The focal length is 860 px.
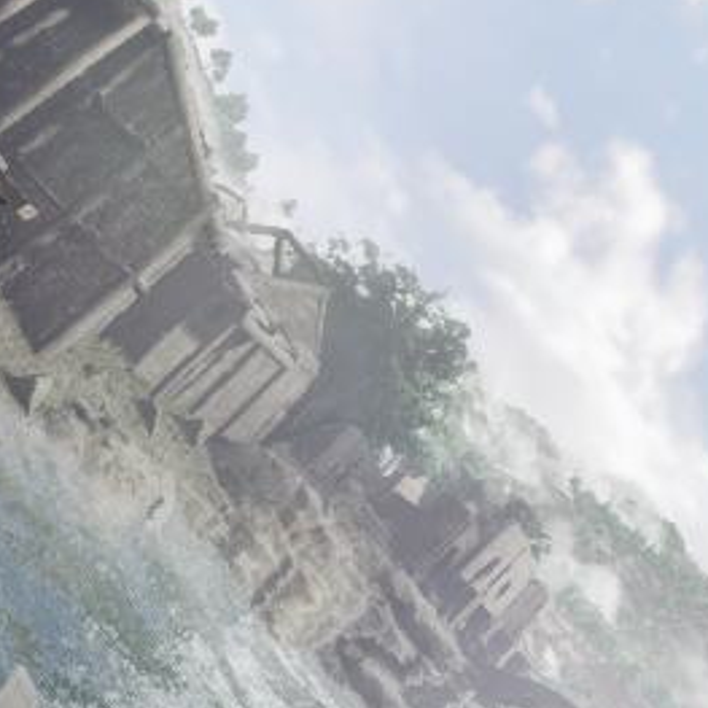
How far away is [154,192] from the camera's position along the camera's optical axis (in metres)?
27.6

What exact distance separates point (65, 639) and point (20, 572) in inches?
66.2

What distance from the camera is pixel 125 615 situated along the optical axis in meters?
21.9

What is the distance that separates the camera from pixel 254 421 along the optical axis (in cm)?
4323

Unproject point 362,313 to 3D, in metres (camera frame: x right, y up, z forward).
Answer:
(0.80, 2.44, 49.07)

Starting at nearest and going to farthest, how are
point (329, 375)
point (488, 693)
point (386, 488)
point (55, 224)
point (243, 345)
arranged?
point (55, 224) < point (243, 345) < point (329, 375) < point (488, 693) < point (386, 488)

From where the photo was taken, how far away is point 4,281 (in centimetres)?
2484

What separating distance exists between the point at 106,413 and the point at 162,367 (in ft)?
27.1

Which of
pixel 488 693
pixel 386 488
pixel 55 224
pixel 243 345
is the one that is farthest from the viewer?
pixel 386 488

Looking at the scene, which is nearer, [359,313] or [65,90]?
[65,90]

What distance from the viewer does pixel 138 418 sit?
103 ft

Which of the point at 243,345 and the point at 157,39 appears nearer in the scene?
the point at 157,39

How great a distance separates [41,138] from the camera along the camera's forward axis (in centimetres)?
2712

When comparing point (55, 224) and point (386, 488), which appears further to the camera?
point (386, 488)

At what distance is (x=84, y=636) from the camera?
63.6ft

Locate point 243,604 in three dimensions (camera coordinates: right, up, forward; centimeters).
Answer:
(-348, -845, 3102)

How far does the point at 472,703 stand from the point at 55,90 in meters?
47.7

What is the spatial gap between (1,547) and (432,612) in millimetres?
32194

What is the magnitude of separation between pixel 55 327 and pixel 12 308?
1.26 meters

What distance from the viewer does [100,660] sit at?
63.0 feet

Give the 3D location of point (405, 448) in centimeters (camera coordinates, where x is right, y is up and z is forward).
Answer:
(323, -515, 4909)

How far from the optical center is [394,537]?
228ft

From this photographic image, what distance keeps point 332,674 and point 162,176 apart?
20352 mm
